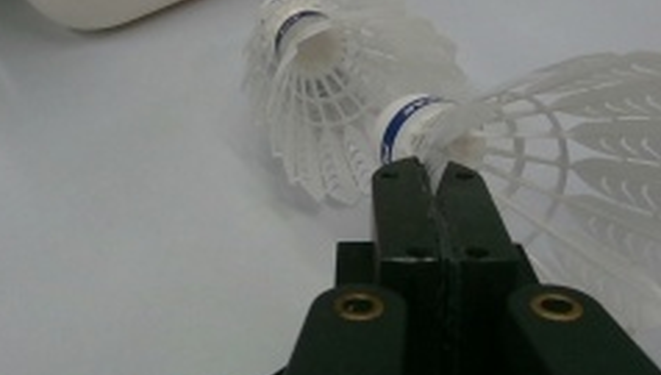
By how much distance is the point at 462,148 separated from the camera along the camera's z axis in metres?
0.139

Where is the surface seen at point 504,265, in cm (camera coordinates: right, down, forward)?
(2.3, 1.0, 7.8)

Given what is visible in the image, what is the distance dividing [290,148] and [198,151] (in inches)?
1.64

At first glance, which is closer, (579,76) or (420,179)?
(420,179)

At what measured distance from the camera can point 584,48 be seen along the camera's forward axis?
240mm

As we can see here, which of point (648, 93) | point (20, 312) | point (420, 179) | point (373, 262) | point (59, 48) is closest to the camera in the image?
point (373, 262)

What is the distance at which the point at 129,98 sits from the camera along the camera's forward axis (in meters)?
0.250

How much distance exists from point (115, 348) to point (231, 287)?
0.115ft

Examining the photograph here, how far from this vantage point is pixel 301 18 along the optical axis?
207 mm

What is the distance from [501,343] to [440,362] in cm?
1.1

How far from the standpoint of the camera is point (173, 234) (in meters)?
0.197

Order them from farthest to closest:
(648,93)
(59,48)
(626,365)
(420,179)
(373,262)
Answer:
(59,48)
(648,93)
(420,179)
(373,262)
(626,365)

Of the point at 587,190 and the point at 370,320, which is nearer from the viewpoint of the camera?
the point at 370,320

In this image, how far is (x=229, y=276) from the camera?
18.3 cm

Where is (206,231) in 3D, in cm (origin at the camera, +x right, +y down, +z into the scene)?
(-3.9, 1.4, 19.6)

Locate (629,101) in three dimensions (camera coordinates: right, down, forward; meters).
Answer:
(0.071, -0.020, 0.138)

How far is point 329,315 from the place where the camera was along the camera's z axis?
0.234ft

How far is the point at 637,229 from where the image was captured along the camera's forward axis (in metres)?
0.143

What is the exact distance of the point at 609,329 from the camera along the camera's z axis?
0.066m

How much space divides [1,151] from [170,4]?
4.11 inches

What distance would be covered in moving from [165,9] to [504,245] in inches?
10.12

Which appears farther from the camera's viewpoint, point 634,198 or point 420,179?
point 634,198
